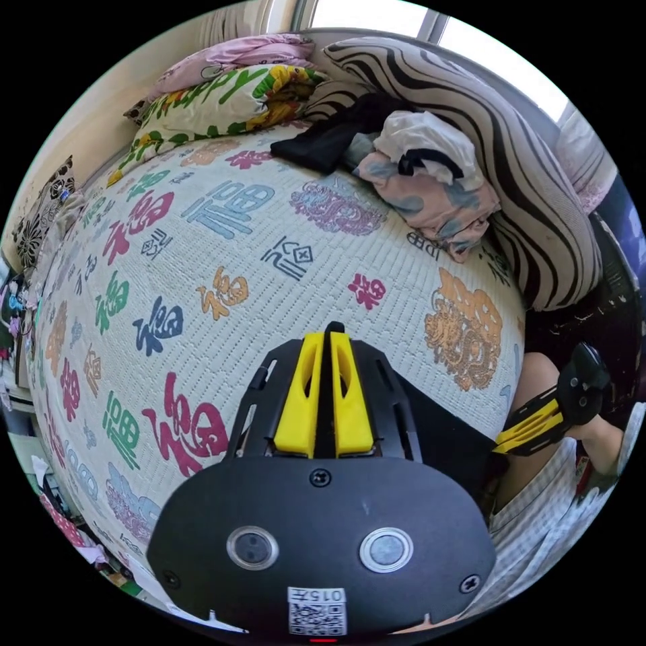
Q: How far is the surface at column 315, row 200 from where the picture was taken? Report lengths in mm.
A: 272 millimeters
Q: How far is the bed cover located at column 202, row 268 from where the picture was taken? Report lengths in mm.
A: 209 millimeters
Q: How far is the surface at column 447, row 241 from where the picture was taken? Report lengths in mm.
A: 273 millimeters
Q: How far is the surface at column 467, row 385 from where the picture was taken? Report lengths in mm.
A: 210 millimeters
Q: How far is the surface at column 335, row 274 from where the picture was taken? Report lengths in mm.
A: 230 millimeters
